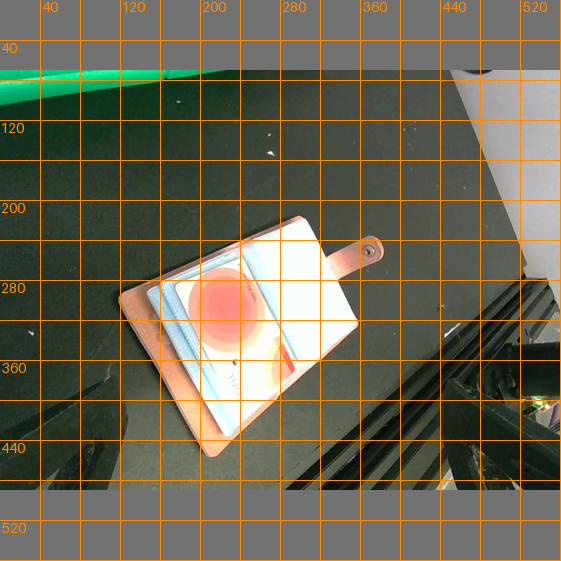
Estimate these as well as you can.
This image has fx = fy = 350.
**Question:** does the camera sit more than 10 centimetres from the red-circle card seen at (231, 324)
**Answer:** yes

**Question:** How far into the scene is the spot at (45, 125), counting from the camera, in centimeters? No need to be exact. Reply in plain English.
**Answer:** The distance between the lens and the spot at (45, 125) is 18 centimetres.

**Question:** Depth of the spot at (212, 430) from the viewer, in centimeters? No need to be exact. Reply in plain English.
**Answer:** The z-distance from the camera to the spot at (212, 430) is 19 centimetres.

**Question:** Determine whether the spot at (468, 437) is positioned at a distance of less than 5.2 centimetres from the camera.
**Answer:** no

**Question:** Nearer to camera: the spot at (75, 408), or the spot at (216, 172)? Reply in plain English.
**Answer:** Looking at the spot at (75, 408) and the spot at (216, 172), the camera sits closer to the spot at (75, 408).

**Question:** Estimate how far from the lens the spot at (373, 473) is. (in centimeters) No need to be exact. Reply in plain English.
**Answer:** From where the picture was taken, the spot at (373, 473) is about 26 centimetres away.

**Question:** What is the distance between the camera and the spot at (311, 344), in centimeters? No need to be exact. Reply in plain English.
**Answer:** The spot at (311, 344) has a depth from the camera of 25 centimetres.

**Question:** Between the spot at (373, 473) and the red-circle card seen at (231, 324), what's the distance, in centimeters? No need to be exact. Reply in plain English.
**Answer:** In the real scene, the spot at (373, 473) and the red-circle card seen at (231, 324) are separated by 17 centimetres, point to point.

